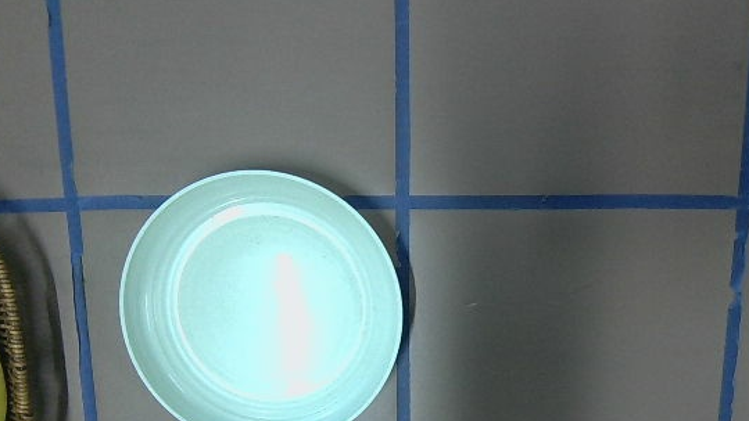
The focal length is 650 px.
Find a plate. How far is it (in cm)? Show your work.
Location: (261, 297)
Edges: (119, 308), (401, 308)
Apparent size = 401 - 119 = 282 px
Physical size ≈ 19.7 cm
Depth = focal length × physical size / apparent size = 650 × 19.7 / 282 = 45.4 cm
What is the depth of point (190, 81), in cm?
44.8
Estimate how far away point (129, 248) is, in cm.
47.0
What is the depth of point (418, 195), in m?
0.458
